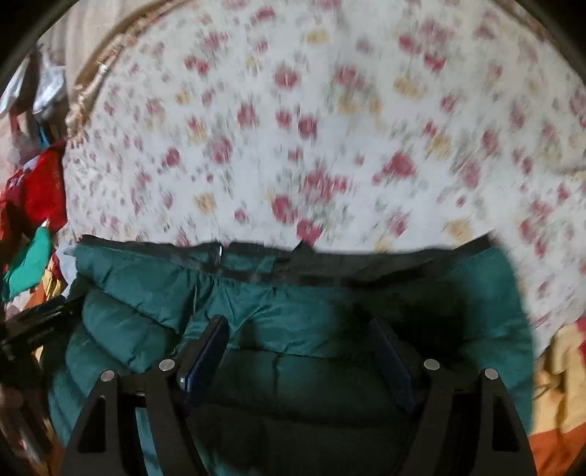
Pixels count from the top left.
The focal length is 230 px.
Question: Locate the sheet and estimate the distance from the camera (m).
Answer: 330,128, 0.179 meters

